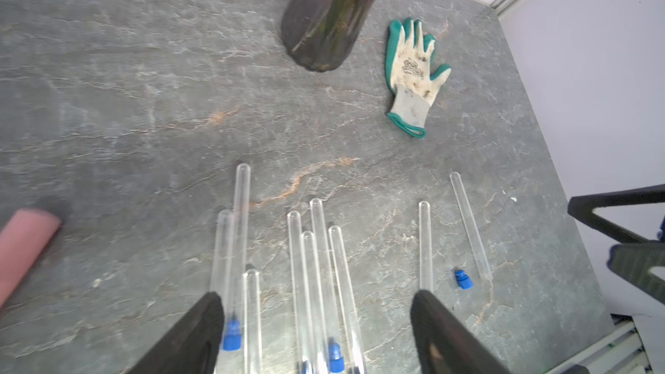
Should the end effector go left or right so it's aligned with the pink handle near x=24, y=226? Use a full sentence.

To line up with the pink handle near x=24, y=226, the gripper must shift left.

Test item: indicate whether the blue stopper near x=233, y=334 is located left or right of the gripper. Use a full sentence.

Relative to the gripper, the blue stopper near x=233, y=334 is on the left.

vertical offset, wrist-cam image, gripper line to the blue stopper near x=233, y=334
Use a full sentence.

Viewed through the wrist-mounted camera, the blue stopper near x=233, y=334 is displaced vertically from the gripper's boresight by 0.134 metres down.

Depth of the blue stopper near x=233, y=334 from the viewer? Use a full sentence.

The camera is separated from the blue stopper near x=233, y=334 by 0.219 metres.

